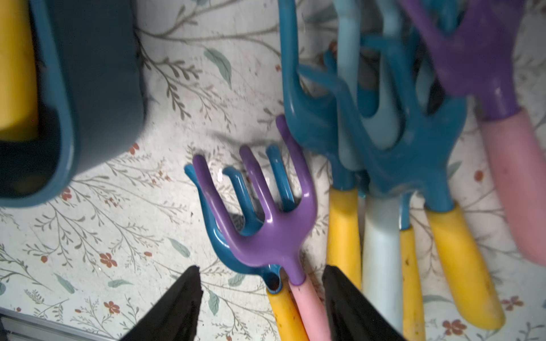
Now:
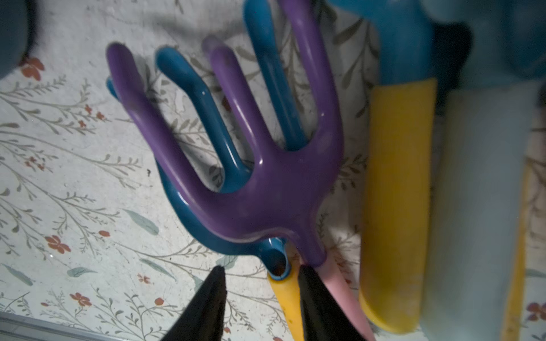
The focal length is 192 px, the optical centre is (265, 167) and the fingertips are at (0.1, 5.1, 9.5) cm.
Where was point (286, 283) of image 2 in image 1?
[279, 296]
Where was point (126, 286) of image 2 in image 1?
[154, 297]
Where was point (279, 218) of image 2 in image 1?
[278, 252]
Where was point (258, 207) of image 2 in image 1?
[266, 245]
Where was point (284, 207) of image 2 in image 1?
[281, 246]
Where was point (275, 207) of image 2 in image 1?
[276, 245]
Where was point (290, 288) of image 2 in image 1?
[282, 300]
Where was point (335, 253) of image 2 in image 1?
[312, 278]
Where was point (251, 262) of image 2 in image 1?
[254, 282]
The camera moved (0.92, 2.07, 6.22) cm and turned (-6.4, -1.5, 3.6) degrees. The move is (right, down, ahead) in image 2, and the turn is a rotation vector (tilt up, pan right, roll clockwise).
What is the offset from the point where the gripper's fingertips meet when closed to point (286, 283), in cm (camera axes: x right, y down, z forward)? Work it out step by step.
In image 1: (279, 296)
Lens distortion: small, but non-square pixels can throw off triangulation
Depth ≈ 10.7 cm
Right of the camera ≈ 1.2 cm
Down from the camera ≈ 6.0 cm
From the fingertips = (right, down, depth) − fingertips = (1.2, 6.0, 10.7) − (0.1, 5.1, 9.5) = (1.1, 0.9, 1.2) cm
Between the fingers? maybe
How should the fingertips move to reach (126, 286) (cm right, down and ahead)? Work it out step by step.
In image 1: (154, 297)
Lens distortion: small
With the camera's turn undone = (154, 297) rotated by (6.4, 1.5, -3.6) degrees = (175, 272)
Disparity in x = 175 − 126 = 49 px
Pixels from centre = 175 − 265 = -90 px
Depth = (focal length × move right − pixels from centre × move ahead) ÷ disparity = (192 × 0.92 − (-90) × 6.22) ÷ 49 = (176.64 − (-559.8)) ÷ 49 = 736.44 ÷ 49 = 15.0 cm
Right of the camera ≈ -10.9 cm
Down from the camera ≈ 8.7 cm
From the fingertips = (right, down, depth) − fingertips = (-10.9, 8.7, 15.0) − (0.1, 5.1, 9.5) = (-11.0, 3.6, 5.5) cm
Between the fingers? no
